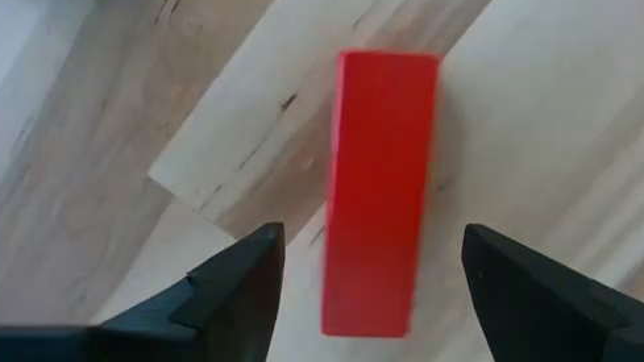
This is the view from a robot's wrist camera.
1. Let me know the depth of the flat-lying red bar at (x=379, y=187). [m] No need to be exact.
Approx. 0.10 meters.
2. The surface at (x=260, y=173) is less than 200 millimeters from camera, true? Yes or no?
Yes.
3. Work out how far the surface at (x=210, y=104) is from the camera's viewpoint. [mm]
Approx. 117 millimeters.
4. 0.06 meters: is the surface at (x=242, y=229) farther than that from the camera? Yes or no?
Yes.
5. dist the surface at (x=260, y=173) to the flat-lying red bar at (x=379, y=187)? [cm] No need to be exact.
Approx. 4 centimeters.
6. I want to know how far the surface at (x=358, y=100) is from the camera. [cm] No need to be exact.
Approx. 10 centimeters.
